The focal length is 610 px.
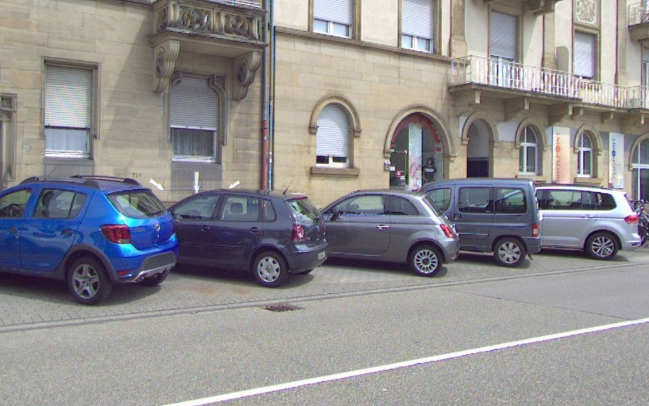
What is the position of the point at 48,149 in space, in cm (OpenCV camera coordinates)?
(-630, -115, 1324)

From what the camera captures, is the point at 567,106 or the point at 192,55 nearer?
the point at 192,55

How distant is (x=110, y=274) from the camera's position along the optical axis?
7.75 metres

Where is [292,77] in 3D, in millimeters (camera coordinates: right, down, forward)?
(-927, -3387, 17072)

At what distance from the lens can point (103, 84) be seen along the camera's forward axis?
13.7 meters

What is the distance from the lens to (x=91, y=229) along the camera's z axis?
7747mm

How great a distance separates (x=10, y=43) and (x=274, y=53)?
6.97m

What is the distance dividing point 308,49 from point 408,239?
7.71m

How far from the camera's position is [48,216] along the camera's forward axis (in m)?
7.97

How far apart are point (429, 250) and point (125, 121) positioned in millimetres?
7594

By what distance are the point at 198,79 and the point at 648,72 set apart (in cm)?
2314

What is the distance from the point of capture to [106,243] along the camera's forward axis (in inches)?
302

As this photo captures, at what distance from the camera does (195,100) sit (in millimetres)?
15495

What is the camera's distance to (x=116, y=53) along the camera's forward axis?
45.6 feet

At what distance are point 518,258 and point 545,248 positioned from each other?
197 cm

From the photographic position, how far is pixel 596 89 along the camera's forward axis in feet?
87.4

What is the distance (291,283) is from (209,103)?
291 inches

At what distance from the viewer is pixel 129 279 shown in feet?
30.3

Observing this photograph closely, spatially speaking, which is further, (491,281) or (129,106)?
(129,106)

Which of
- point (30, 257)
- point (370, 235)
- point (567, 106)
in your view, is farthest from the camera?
point (567, 106)

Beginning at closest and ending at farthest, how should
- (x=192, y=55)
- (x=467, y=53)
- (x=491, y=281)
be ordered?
1. (x=491, y=281)
2. (x=192, y=55)
3. (x=467, y=53)

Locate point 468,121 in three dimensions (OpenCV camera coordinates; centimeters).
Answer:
(520, -288, 2322)

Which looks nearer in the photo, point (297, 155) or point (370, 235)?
point (370, 235)
